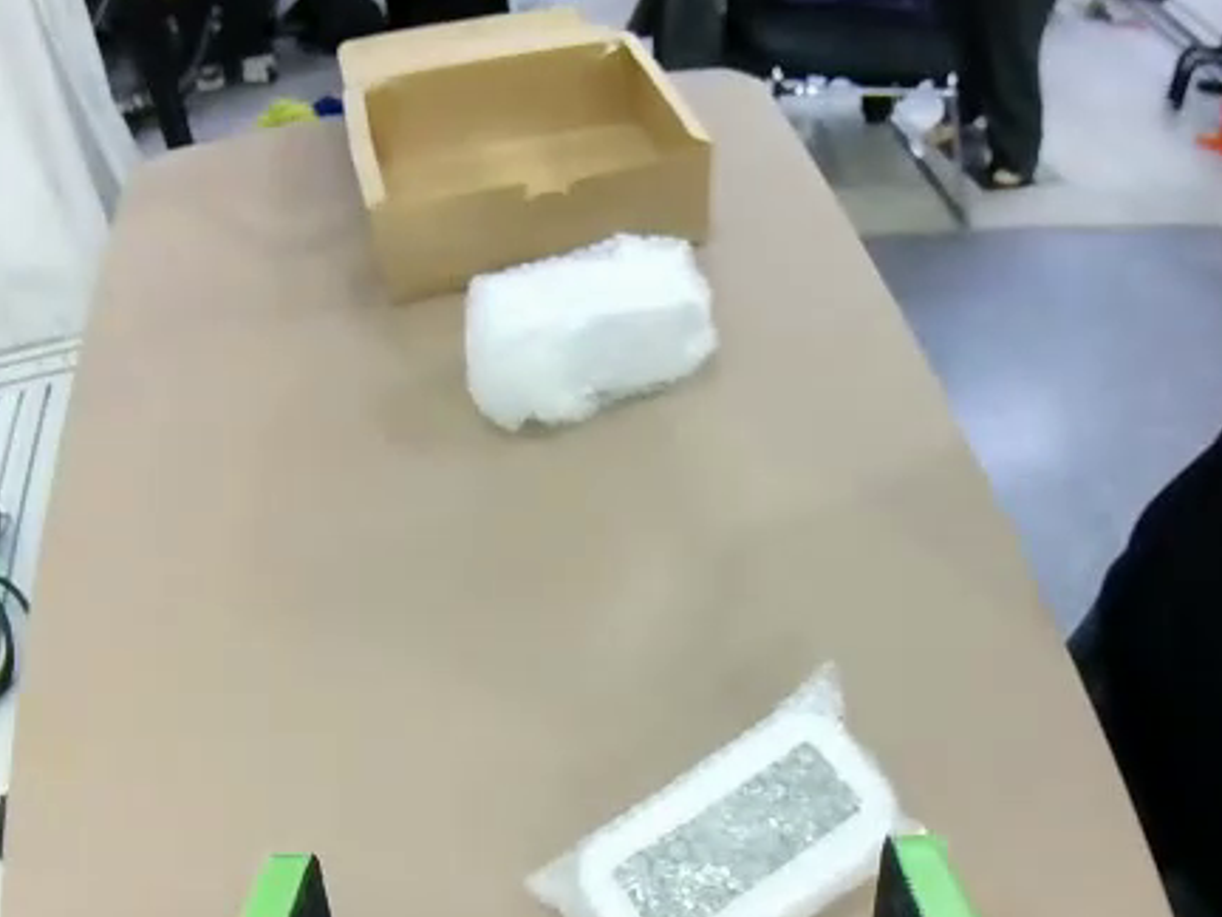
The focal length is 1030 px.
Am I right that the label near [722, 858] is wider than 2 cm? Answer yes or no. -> yes
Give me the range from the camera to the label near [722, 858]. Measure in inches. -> 16.7 in.
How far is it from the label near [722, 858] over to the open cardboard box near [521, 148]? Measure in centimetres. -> Straight line: 63.0 cm.
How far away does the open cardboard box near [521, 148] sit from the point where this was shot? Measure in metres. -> Looks like 0.817 m.
